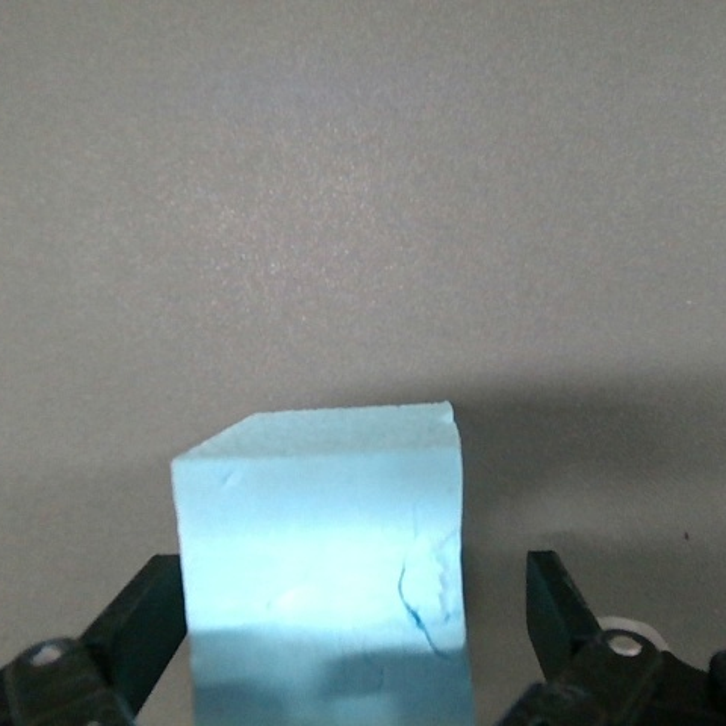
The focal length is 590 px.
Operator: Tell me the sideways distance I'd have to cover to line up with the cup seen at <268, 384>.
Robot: not in this picture
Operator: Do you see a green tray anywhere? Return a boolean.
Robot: false
